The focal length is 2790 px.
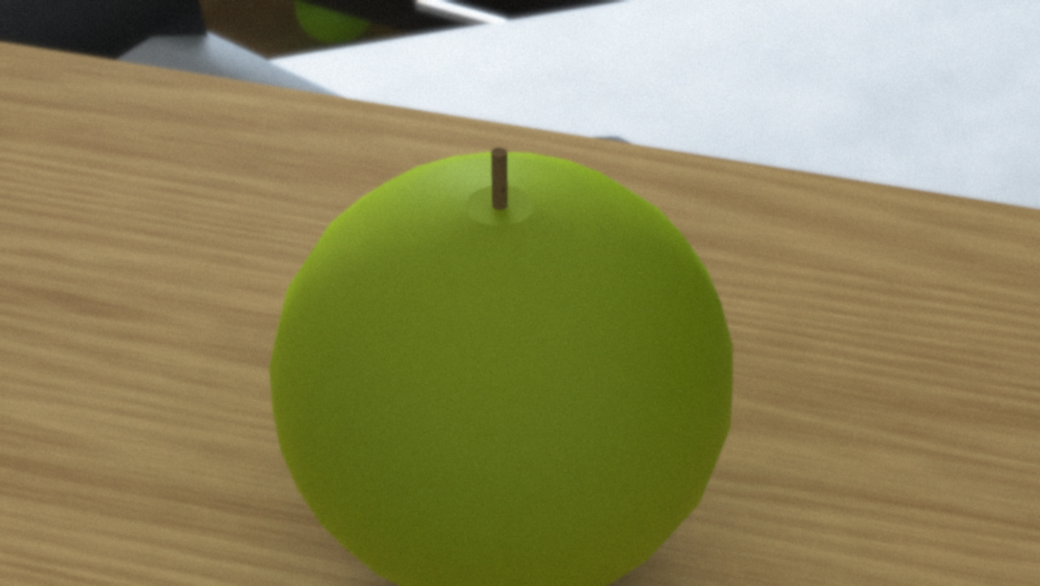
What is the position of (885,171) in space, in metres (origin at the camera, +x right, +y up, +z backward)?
(0.180, 0.060, -1.377)

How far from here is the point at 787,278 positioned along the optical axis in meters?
0.54

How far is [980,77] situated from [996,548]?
3.238 ft

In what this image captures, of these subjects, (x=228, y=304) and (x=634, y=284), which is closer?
(x=634, y=284)

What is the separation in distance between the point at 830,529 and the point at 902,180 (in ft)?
2.96

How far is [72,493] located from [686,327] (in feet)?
0.40

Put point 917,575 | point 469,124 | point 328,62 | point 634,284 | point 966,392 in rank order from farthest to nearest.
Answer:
point 328,62, point 469,124, point 966,392, point 917,575, point 634,284

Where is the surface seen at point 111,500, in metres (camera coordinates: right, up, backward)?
(-0.072, -0.037, -0.492)

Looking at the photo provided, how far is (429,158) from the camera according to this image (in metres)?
0.57

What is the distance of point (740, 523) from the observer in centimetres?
48.6

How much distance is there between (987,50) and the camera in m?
1.46

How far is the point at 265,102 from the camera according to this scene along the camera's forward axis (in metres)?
0.59

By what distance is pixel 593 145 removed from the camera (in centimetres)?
57.9

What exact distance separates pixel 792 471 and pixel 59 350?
14.0 cm

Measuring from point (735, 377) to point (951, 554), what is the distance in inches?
2.33

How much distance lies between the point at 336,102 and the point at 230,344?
0.08m

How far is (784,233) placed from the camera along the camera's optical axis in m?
0.55

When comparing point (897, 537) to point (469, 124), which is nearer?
point (897, 537)

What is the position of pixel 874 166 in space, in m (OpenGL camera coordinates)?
(0.175, 0.062, -1.380)

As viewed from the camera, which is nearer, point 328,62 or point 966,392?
point 966,392

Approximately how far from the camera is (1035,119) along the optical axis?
1412 mm

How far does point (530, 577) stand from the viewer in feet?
1.45

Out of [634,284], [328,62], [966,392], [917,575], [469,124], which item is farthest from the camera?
[328,62]
